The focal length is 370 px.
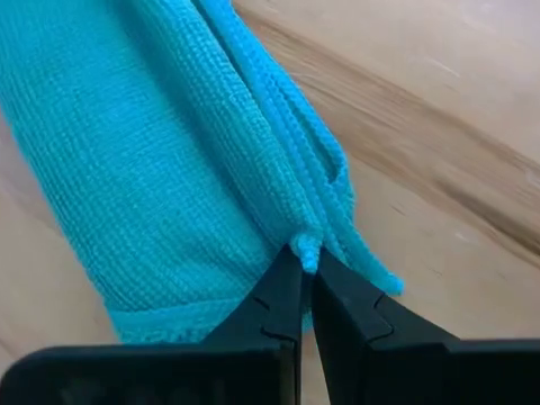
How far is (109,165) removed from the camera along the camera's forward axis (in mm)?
104

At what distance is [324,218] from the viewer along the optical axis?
4.06 inches

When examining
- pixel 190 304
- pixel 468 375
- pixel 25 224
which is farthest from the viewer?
pixel 25 224

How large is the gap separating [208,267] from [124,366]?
2.69 inches

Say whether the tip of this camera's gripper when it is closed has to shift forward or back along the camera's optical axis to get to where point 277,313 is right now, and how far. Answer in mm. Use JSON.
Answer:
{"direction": "back", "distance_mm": 43}

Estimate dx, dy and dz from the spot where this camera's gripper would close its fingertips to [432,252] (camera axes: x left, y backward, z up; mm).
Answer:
(-37, -1, 3)

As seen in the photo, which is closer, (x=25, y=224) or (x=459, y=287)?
(x=459, y=287)

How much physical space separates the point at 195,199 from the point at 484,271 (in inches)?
3.48

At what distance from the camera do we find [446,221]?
109 mm

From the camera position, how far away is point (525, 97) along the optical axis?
4.13 inches

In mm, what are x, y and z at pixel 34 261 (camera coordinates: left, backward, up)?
(84, -132, -21)

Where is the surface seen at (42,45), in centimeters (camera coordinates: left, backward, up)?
(6.8, -10.9, 4.7)

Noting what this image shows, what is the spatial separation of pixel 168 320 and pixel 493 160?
104 mm

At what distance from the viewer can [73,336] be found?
130 millimetres

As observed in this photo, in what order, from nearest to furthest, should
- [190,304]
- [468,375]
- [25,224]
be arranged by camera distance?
[468,375] → [190,304] → [25,224]

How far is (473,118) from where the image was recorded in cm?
10.8

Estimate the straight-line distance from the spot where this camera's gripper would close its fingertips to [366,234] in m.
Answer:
0.019

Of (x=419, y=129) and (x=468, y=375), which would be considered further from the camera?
(x=419, y=129)

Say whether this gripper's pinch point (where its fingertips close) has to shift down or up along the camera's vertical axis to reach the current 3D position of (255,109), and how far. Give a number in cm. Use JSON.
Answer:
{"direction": "up", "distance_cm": 4.4}

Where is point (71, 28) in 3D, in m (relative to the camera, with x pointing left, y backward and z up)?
(0.060, -0.111, 0.053)

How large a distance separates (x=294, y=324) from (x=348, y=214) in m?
0.051

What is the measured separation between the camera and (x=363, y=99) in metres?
0.113

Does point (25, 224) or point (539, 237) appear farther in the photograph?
point (25, 224)

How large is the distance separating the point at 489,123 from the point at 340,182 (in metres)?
0.048

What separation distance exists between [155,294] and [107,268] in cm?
1.5

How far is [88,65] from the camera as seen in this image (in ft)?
0.359

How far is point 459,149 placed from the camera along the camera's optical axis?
0.355 feet
